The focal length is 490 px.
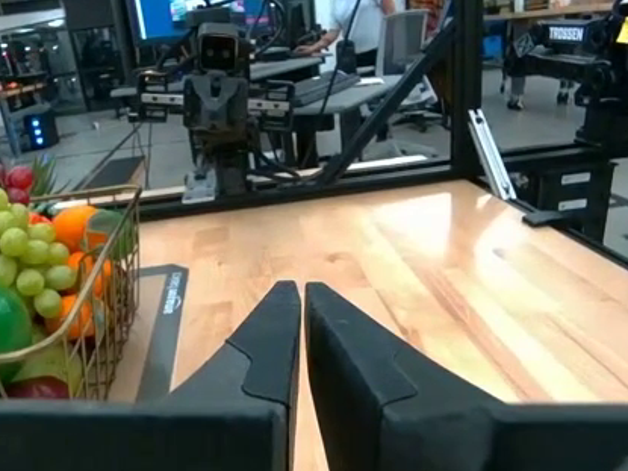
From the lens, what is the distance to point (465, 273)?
1.673 feet

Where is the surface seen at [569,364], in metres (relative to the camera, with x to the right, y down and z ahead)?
(0.180, 0.091, 0.373)

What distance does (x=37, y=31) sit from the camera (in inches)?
192.32

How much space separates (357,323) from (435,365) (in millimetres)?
18

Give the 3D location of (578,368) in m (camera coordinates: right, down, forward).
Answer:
(0.183, 0.093, 0.367)

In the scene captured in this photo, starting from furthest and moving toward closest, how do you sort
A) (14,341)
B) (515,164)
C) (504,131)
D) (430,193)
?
1. (504,131)
2. (515,164)
3. (430,193)
4. (14,341)

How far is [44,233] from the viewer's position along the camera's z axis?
0.327m

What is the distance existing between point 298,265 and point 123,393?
0.246m

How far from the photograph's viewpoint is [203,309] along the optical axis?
47.6 cm

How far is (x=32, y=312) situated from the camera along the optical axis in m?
0.311

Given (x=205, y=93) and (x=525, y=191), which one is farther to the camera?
(x=525, y=191)

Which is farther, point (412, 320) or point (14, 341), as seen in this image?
point (412, 320)

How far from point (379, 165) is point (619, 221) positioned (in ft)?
7.660

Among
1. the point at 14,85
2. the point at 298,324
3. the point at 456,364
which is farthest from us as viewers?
the point at 14,85

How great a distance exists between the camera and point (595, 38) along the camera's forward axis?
0.765m

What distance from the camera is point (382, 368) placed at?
70 millimetres

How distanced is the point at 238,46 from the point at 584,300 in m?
0.434

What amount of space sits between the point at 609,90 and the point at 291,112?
518 mm

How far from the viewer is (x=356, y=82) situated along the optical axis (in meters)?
1.515

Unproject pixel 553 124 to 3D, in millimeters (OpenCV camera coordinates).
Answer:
(2063, -968, 4514)

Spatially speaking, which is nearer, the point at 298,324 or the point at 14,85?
the point at 298,324

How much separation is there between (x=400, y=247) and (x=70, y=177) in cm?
438.7

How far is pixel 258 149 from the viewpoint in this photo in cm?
74.0
